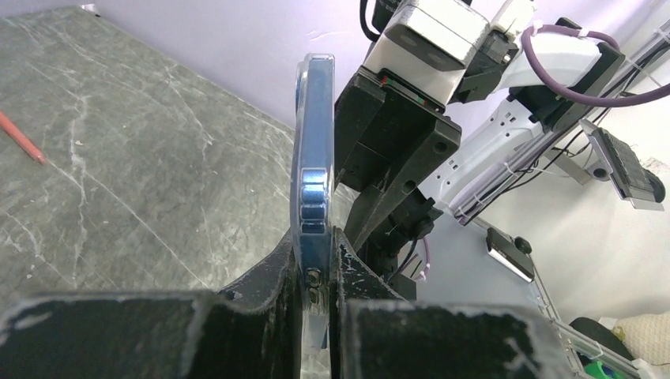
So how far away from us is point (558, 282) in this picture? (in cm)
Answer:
130.7 cm
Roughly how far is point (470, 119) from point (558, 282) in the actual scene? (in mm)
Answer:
919 mm
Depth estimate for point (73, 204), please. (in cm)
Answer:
40.5 cm
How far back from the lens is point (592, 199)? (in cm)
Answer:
108.8 cm
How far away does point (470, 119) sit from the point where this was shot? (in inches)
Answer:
31.0 in
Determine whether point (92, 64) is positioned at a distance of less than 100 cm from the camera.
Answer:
Yes
